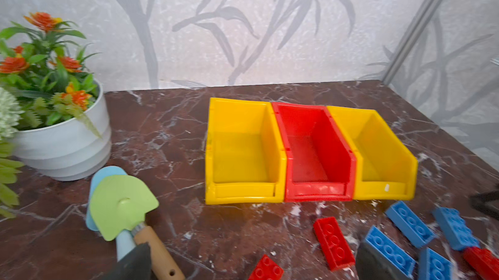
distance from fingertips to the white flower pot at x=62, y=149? Roughly 11.8 inches.
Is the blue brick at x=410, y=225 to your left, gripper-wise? no
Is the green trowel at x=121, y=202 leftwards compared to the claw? yes
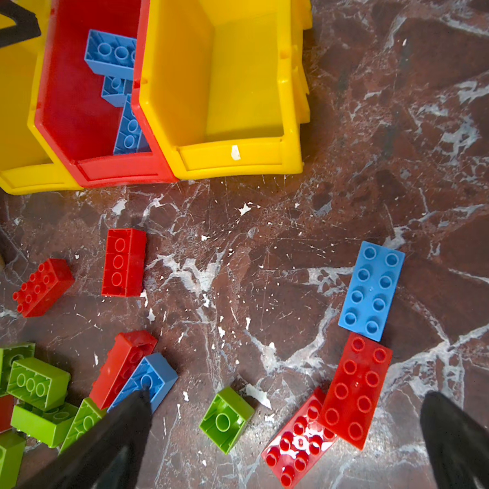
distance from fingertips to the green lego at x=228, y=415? Roughly 6.3 inches.
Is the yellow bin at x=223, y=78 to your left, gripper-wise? yes
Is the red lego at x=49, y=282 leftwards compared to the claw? yes
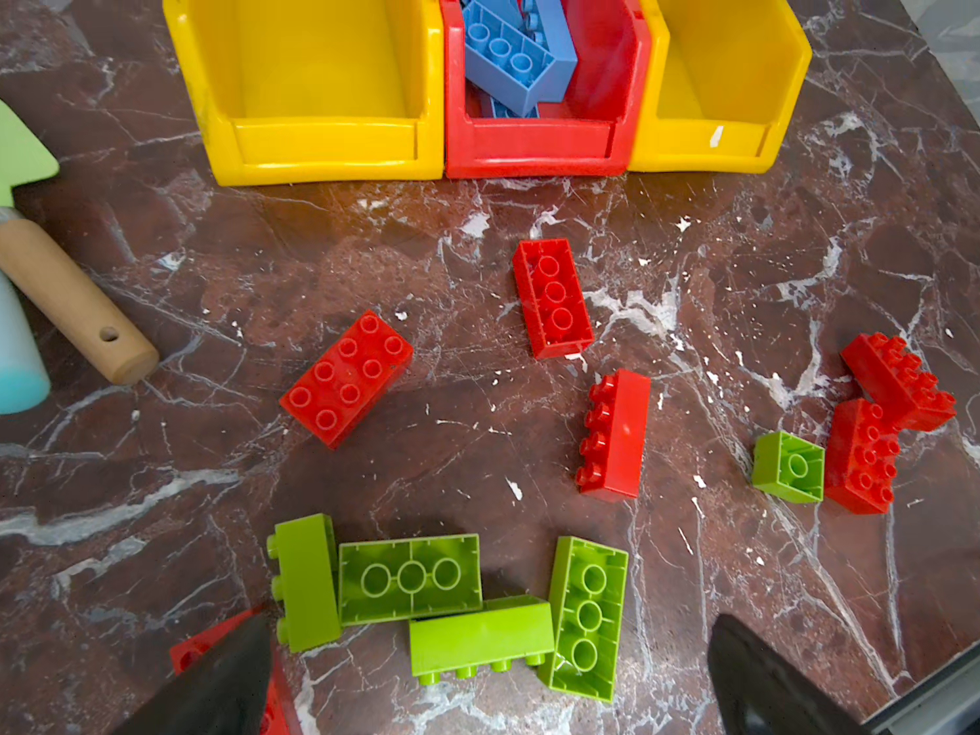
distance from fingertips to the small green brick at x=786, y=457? Roughly 9.9 inches.
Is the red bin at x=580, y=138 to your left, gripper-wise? no
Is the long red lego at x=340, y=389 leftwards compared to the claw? yes
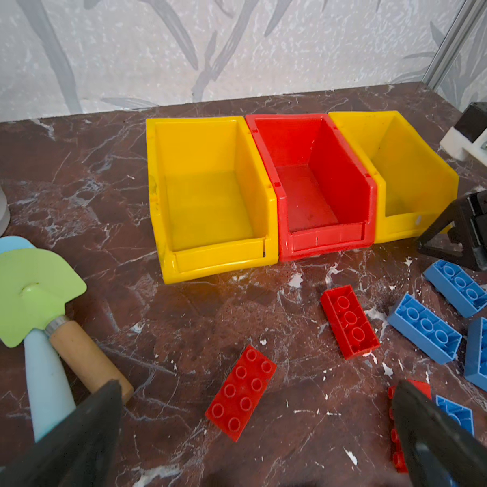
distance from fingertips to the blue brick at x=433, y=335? Roughly 10.4 inches.
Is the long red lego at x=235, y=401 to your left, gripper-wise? yes
